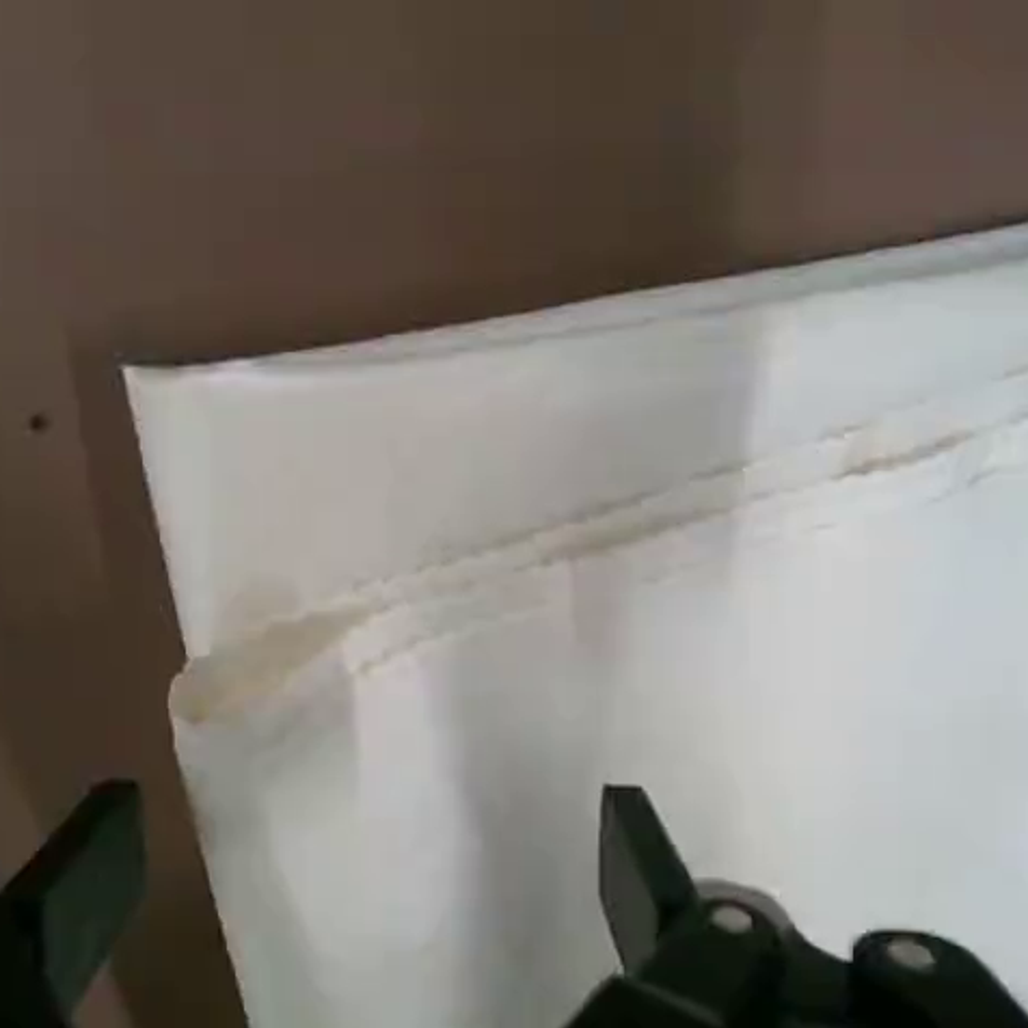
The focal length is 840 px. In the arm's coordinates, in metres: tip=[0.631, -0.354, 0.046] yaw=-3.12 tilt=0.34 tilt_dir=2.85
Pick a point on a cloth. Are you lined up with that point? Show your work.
Cloth: at (746, 549)
Spot straight below the gripper: (335, 718)
Error right in the image ≈ 0.108 m
Error up in the image ≈ 0.031 m
Image right, in the arm's axes = (cos(yaw), sin(yaw)) = (cos(-3.12), sin(-3.12)) = (-1.000, -0.022)
Image up, in the arm's axes = (-sin(yaw), cos(yaw)) = (0.022, -1.000)
Move = error right * image right + error up * image up = 0.108 * (-1.000, -0.022) + 0.031 * (0.022, -1.000) = (-0.107, -0.033) m
Goal = tip + move = (0.631, -0.354) + (-0.107, -0.033) = (0.524, -0.387) m
Distance to move = sqrt((-0.107)^2 + (-0.033)^2) = 0.112 m
Lined up (within 0.02 m)? 0.112 >= 0.02, so no
